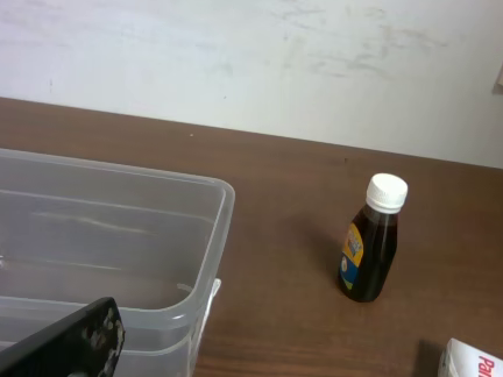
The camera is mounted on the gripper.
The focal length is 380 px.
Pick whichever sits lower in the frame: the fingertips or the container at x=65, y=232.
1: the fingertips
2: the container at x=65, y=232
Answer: 1
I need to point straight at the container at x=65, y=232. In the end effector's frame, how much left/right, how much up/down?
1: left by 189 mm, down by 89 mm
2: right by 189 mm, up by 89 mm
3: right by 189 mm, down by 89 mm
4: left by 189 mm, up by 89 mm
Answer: 1
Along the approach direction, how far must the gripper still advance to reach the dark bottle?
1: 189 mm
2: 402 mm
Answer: 1
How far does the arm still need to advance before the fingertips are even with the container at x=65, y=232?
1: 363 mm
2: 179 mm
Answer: 2
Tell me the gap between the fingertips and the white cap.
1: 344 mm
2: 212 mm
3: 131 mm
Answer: 2
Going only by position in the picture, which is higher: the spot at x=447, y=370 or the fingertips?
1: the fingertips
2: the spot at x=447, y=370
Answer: 1
